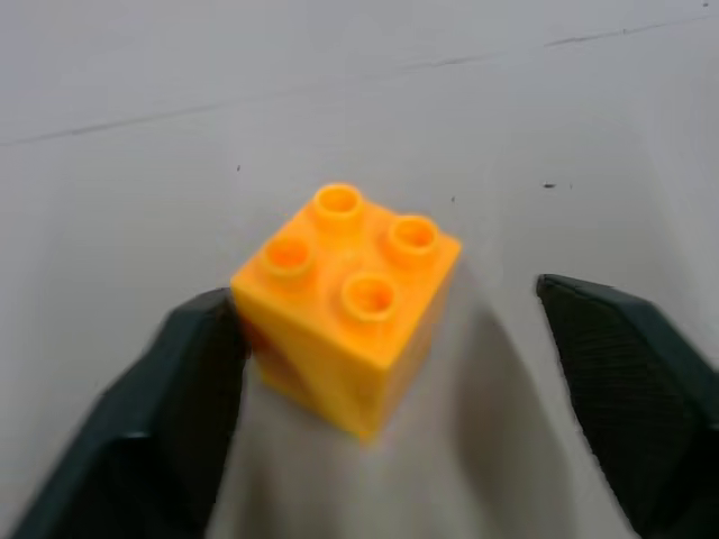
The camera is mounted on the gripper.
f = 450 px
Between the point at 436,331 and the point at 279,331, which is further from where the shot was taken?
the point at 436,331
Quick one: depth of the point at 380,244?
82 millimeters
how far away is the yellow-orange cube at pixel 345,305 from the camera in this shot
72 millimeters
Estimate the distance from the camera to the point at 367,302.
75 millimeters
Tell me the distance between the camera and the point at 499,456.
89 millimeters
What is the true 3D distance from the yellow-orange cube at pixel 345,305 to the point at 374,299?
6 millimeters
